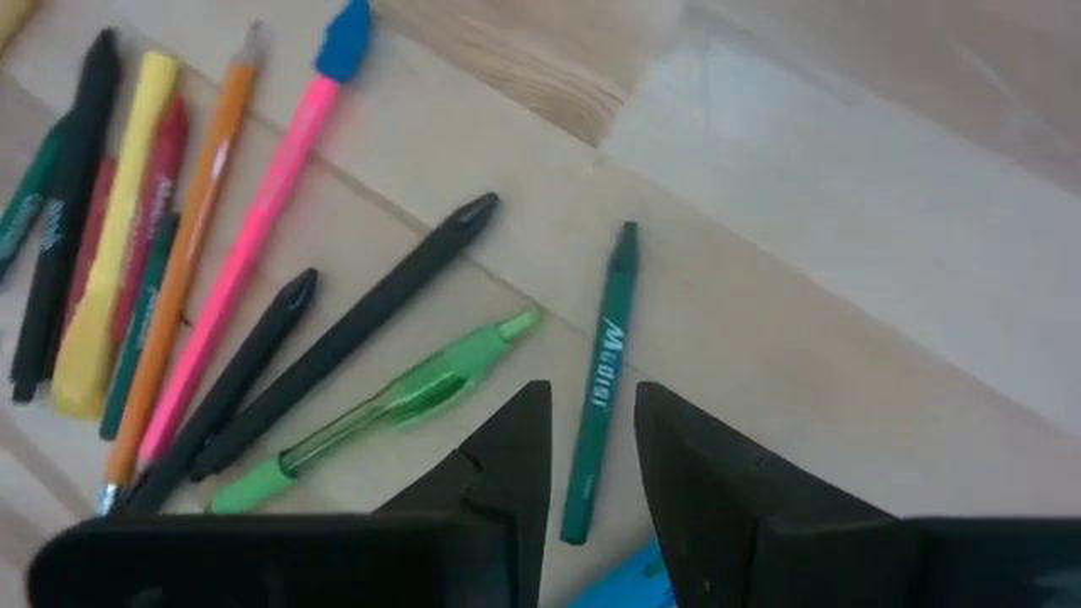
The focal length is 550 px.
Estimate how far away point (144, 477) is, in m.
0.197
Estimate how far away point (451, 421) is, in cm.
16.5
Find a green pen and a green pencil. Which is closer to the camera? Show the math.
Green pen: at (613, 323), depth ≈ 14.6 cm
Green pencil: at (132, 345), depth ≈ 19.2 cm
Compare the depths: 14.6 < 19.2
Closer: green pen
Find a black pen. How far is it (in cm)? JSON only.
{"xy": [451, 237], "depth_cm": 15.5}
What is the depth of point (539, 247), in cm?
15.3
